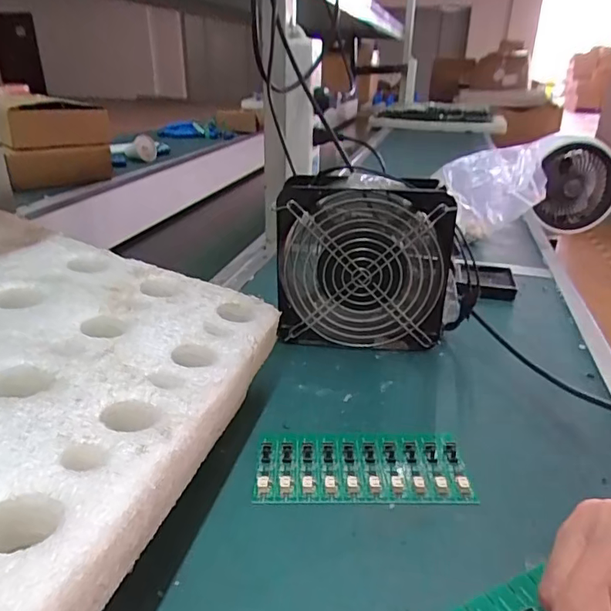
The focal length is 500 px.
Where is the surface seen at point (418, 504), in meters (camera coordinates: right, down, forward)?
(0.069, 0.121, 0.306)

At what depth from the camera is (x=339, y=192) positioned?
0.415 metres

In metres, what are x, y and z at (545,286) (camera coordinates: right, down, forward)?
(0.296, -0.023, 0.620)

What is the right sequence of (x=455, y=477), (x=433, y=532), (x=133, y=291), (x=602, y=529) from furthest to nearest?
(x=133, y=291), (x=455, y=477), (x=433, y=532), (x=602, y=529)

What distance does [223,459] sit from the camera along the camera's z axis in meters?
0.340

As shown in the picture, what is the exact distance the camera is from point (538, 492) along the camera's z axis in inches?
12.57

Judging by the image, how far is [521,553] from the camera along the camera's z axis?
0.911 ft

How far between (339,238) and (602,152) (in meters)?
1.176

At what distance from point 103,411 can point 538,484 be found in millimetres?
268

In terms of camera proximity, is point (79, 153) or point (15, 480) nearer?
point (15, 480)

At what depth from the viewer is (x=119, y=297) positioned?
0.343 metres

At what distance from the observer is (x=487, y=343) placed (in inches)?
17.68

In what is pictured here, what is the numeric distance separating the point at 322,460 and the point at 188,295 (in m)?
0.151

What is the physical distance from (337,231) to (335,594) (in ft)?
0.880

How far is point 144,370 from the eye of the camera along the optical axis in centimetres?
27.2

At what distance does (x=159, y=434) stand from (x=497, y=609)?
7.27 inches

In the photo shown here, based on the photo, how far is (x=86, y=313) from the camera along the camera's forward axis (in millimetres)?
319

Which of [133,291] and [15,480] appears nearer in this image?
[15,480]

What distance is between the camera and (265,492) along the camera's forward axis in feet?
1.016

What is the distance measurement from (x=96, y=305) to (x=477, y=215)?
0.585m

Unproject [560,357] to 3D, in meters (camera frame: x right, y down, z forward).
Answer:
(0.237, 0.048, 0.468)

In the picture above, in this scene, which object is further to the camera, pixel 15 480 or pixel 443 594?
pixel 443 594

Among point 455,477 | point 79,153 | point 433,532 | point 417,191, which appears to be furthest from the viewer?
point 79,153
